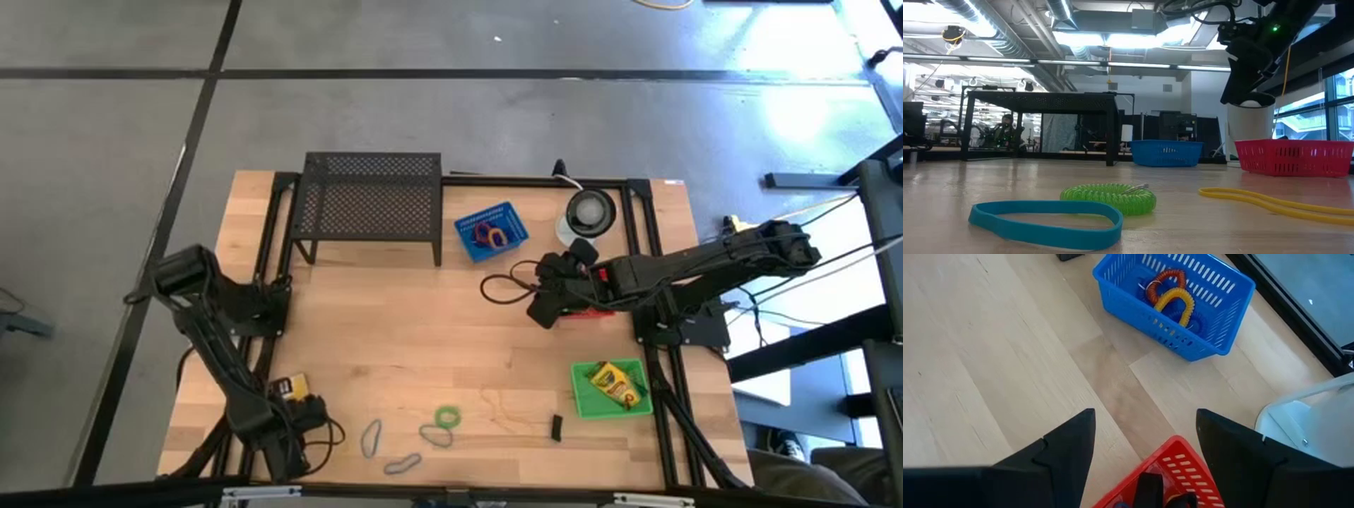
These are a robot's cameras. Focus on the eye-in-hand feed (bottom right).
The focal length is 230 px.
**Question:** Determine the distance from the red basket at pixel (1167, 473) to the surface at (1148, 278). Report lengths in m. Use a full sentence.
**Answer:** Going straight from the red basket at pixel (1167, 473) to the surface at (1148, 278) covers 0.235 m.

**Question:** Where along the depth axis is the blue basket at pixel (1174, 300), counting from the camera (m)? Use a full sentence.
**Answer:** The z-distance from the camera to the blue basket at pixel (1174, 300) is 0.269 m.

**Question:** In this picture, how far from the camera is the red basket at pixel (1167, 473) (m)? Use a full sentence.
**Answer:** The camera is separated from the red basket at pixel (1167, 473) by 0.224 m.

**Question:** i need the depth for the surface at (968, 325)
Report lengths in m. Use a full sentence.
**Answer:** The surface at (968, 325) is at a depth of 0.236 m.

**Question:** Is the surface at (1148, 278) nearer the camera than the surface at (1207, 489), or is it the reverse? Use a full sentence.
**Answer:** Comparing the surface at (1148, 278) and the surface at (1207, 489), the smaller distance from the camera belongs to the surface at (1207, 489).

**Question:** Quick one: depth of the surface at (1124, 453) (m)? Use a full sentence.
**Answer:** The surface at (1124, 453) lies at roughly 0.226 m from the camera.

**Question:** distance camera the surface at (1036, 318)
Report lengths in m. Use a full sentence.
**Answer:** From where the picture was taken, the surface at (1036, 318) is about 0.254 m away.

